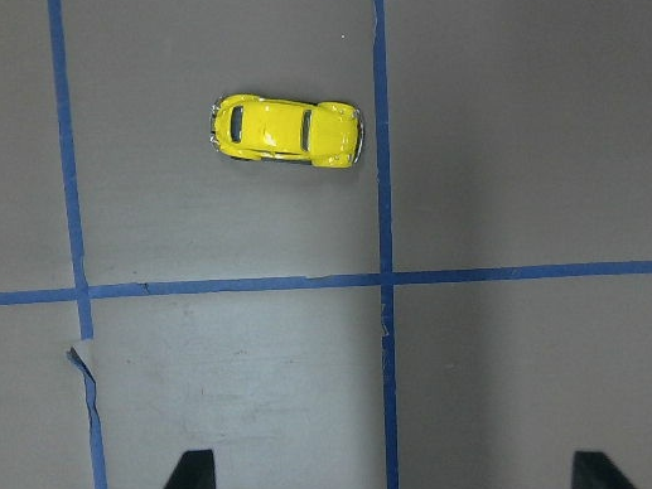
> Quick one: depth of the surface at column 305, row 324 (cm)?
around 46.9cm
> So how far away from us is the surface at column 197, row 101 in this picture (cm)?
around 45.1cm
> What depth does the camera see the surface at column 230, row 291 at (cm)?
around 46.7cm
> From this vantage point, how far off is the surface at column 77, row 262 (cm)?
around 46.6cm
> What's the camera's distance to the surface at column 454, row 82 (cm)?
around 44.5cm
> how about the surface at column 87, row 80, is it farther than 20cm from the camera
yes
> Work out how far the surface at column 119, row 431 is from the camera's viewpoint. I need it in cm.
around 48.2cm
